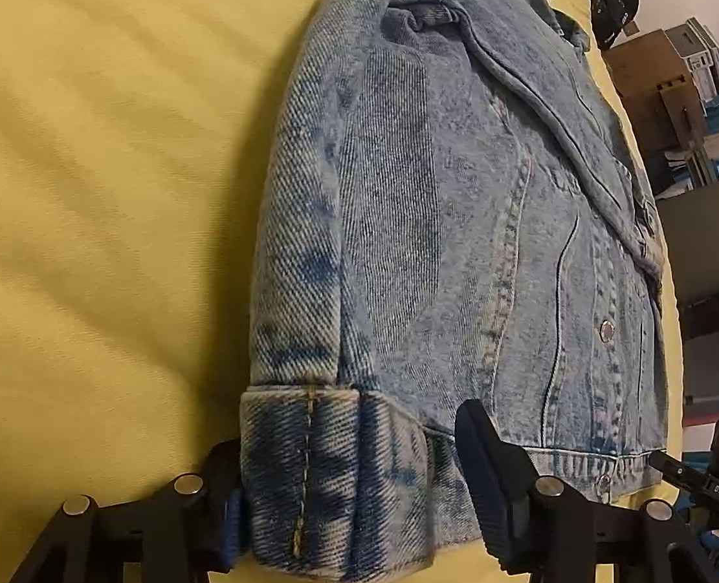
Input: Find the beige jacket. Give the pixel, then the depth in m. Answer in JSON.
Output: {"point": null, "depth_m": null}
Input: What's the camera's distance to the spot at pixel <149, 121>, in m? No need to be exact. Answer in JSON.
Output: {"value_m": 0.10}
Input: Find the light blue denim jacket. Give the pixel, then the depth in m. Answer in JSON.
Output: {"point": [448, 230], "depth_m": 0.15}
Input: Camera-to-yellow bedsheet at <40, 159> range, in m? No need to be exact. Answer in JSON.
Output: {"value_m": 0.08}
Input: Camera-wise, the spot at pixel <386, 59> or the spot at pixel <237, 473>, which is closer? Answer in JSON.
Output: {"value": "spot at pixel <237, 473>"}
